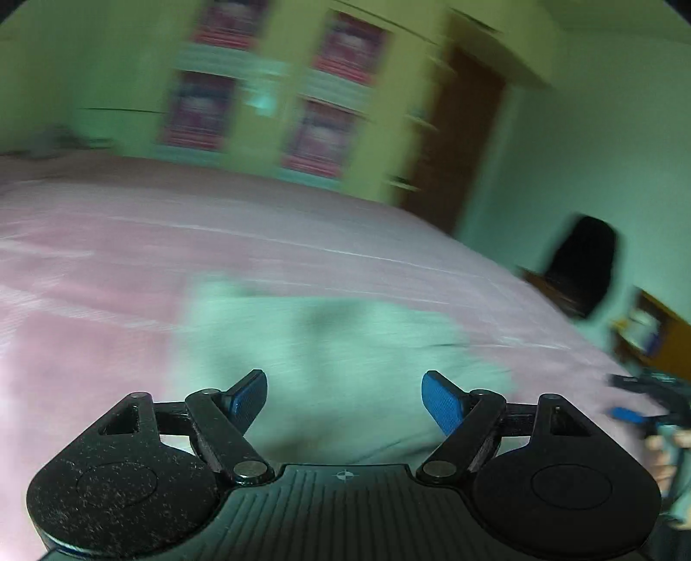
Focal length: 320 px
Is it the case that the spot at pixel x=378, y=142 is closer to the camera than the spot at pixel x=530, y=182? yep
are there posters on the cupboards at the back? yes, there are a few
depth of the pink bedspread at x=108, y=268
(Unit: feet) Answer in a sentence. The pink bedspread at x=108, y=268 lies at roughly 1.3 ft from the camera.
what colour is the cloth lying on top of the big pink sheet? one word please green
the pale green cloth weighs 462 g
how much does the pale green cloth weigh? 462 g
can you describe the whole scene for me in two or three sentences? a black gripper with blue pads on its fingers is in front of a wide pink surface that looks like a bed, with a pale green cloth lying on it. behind it are light green cupboards with posters on them, a brown door and a dark chair-like shape near the wall. the picture is quite blurry, and part of another device with a hand near it shows at the right edge.
